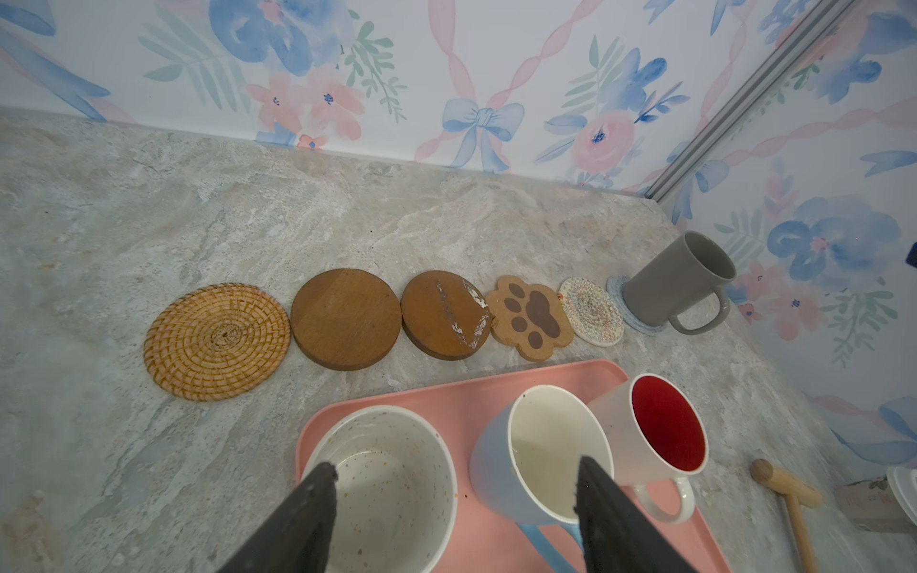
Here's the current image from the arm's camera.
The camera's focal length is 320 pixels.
Which of the two, the light-blue mug @ 546,430 or the rattan coaster @ 218,341, is closer to the gripper's fingertips right now?

The light-blue mug

Which side is the grey mug @ 692,269 on compared to the light-blue mug @ 546,430 in the image, right or left?

Right

Looking at this photo, which direction (right or left) should the gripper shift to avoid the paw-print coaster @ 530,325?

Left

quick depth q: does the grey mug @ 692,269 need to go farther from the cam or closer to the cam to get to the rattan coaster @ 218,341?

Closer

Does moving the gripper forward 0.1 m result in the fingertips passing the paw-print coaster @ 530,325? (Y/N)

N

